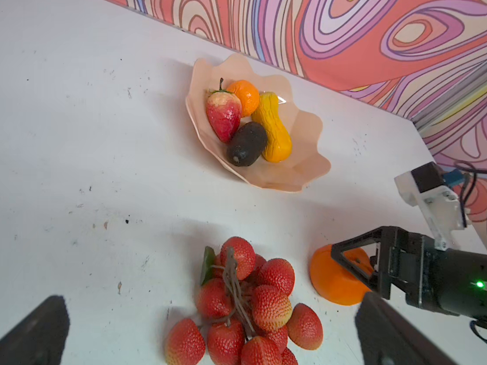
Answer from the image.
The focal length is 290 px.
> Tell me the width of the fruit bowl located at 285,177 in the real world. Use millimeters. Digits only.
242
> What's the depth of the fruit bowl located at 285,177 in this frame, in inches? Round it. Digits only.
18
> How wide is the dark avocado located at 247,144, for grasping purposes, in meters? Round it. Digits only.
0.05
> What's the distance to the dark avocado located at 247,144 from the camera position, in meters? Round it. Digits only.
0.43
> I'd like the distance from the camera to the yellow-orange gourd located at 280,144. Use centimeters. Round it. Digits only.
47
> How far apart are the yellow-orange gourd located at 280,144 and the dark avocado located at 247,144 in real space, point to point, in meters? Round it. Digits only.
0.07
